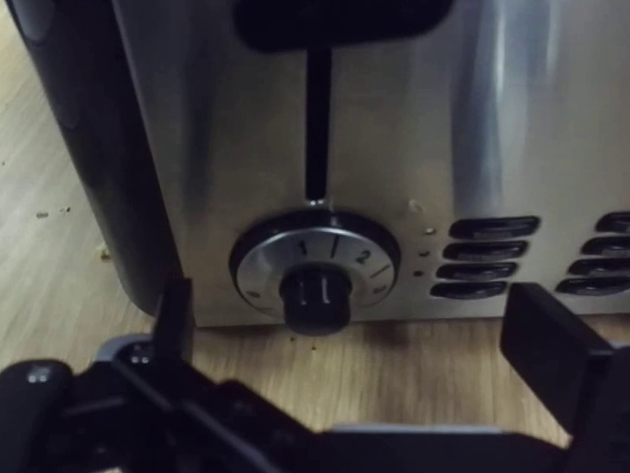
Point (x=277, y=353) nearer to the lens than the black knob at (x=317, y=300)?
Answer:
No.
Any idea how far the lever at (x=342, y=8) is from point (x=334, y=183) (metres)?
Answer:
0.049 metres.
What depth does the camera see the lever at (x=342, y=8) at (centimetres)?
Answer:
10.7 centimetres.
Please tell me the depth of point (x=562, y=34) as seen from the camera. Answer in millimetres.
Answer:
119 millimetres.
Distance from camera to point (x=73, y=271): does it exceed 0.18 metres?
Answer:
Yes.
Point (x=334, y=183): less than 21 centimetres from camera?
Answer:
Yes.
